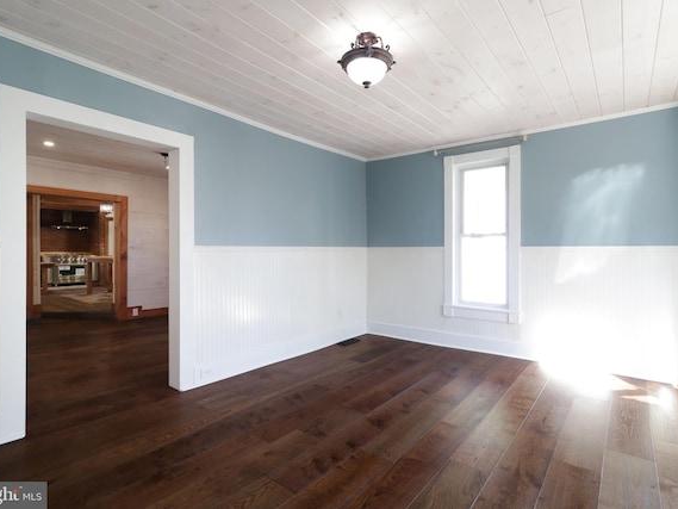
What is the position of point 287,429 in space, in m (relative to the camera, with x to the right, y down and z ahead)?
(-0.34, 1.18, 2.46)

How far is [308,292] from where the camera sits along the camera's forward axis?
14.4 ft

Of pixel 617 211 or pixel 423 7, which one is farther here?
pixel 617 211

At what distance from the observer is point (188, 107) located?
3.17 metres

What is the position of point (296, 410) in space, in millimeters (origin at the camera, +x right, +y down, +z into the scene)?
(-322, 1180, 2755)

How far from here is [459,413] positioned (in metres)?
2.69

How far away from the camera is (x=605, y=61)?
8.19 feet

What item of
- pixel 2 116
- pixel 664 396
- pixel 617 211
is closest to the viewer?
pixel 2 116

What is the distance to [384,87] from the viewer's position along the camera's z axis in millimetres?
2943

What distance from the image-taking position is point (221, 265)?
343 cm

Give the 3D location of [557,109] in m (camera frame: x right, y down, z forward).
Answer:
(2.04, -1.36, 3.36)

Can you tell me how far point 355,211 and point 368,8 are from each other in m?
3.26

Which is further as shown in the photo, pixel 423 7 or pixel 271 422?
pixel 271 422

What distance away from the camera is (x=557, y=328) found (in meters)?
3.81

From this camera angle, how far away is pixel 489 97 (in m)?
3.10

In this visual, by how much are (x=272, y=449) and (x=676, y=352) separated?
3.63 meters

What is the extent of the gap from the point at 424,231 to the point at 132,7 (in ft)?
12.2

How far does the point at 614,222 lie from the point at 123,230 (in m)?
6.96

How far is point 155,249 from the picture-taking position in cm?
672

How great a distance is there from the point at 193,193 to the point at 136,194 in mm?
3999

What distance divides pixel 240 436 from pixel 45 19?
9.03 feet

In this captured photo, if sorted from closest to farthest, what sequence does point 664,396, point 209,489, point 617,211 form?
point 209,489, point 664,396, point 617,211

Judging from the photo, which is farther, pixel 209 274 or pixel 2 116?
pixel 209 274
